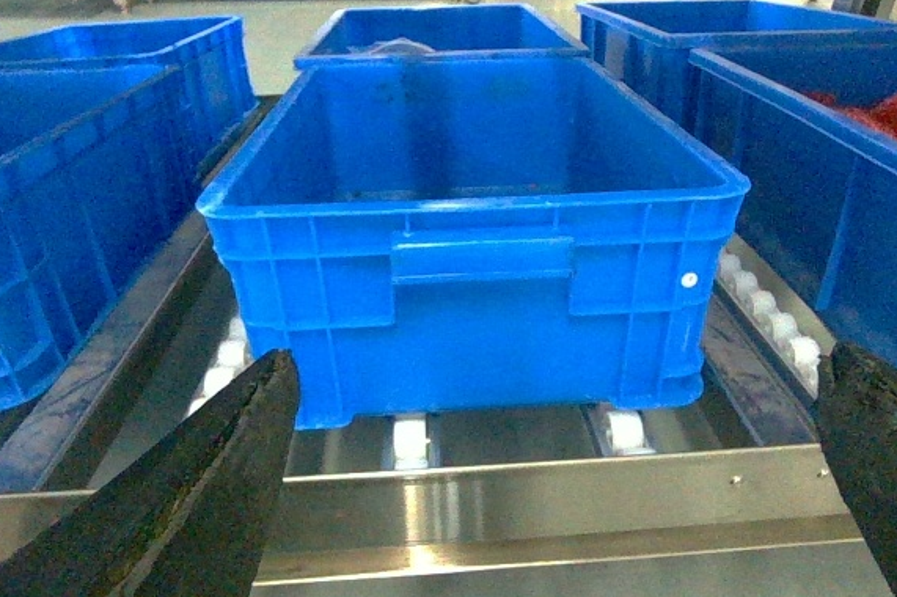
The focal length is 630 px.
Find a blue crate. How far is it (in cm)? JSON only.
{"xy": [461, 234], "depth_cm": 35.9}
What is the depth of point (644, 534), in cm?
42.4
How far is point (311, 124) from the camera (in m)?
0.666
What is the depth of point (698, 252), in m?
0.390
